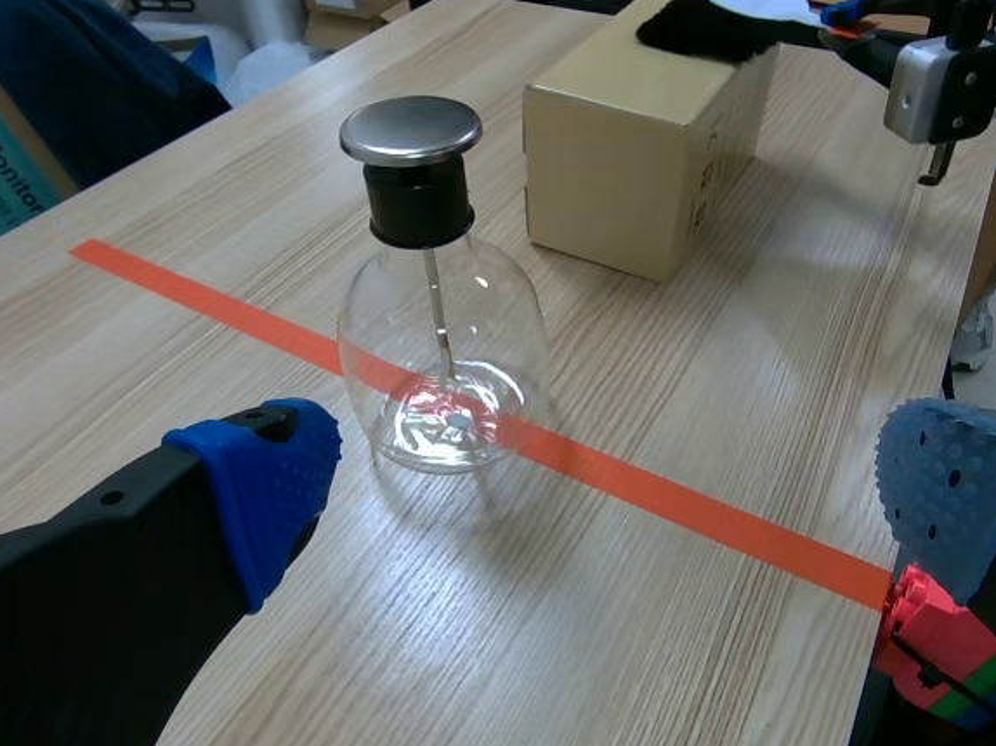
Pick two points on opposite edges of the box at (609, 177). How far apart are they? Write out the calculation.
Actual span ≈ 12.7 cm
Edges: (569, 253), (674, 55)
Apparent span = √((674 − 569)² + (253 − 55)²) = 224 px
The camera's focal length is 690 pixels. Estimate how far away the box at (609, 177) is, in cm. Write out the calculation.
Distance from the camera = focal length × actual span ÷ apparent span = 690 × 12.7 ÷ 224 = 39.1 cm
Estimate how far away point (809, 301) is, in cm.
40.1
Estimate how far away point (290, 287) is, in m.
0.422
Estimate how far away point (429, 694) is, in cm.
25.8
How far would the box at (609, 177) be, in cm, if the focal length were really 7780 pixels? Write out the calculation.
Distance from the camera = focal length × actual span ÷ apparent span = 7780 × 12.7 ÷ 224 = 441.1 cm
